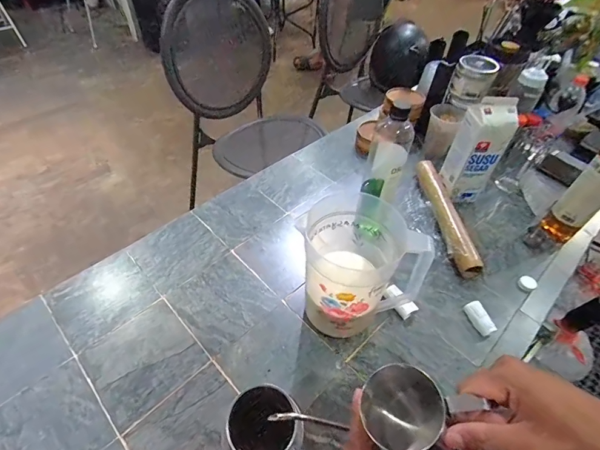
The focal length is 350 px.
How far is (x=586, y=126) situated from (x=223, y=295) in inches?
42.11

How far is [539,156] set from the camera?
0.838 meters

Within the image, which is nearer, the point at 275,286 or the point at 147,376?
the point at 147,376

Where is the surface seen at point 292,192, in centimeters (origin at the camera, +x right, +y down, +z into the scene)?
(-1.8, -7.5, 80.2)

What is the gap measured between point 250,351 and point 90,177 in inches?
87.79

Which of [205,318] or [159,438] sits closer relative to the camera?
[159,438]

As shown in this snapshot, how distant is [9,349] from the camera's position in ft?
1.797

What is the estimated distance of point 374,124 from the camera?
88.6 centimetres

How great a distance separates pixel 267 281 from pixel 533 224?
60.4 cm

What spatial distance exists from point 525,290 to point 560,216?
0.189 meters

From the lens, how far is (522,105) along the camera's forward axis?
864mm

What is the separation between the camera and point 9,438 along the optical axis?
1.532 feet

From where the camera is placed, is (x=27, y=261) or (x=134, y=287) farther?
(x=27, y=261)

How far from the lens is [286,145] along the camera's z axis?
4.986 feet

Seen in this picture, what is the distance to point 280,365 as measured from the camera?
21.18 inches

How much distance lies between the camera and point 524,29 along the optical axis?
0.967m

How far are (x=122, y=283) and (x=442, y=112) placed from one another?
32.91 inches

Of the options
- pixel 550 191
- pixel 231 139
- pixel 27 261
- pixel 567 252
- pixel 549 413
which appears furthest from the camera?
pixel 27 261

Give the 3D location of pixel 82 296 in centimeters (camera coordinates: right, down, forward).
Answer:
(-38.6, 12.7, 61.3)

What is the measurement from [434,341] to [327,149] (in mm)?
543

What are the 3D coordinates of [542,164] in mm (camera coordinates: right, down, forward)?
(591, -148, 841)

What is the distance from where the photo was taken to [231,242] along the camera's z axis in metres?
0.696

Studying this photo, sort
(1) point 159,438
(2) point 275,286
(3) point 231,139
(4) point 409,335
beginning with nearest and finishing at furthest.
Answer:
(1) point 159,438
(4) point 409,335
(2) point 275,286
(3) point 231,139
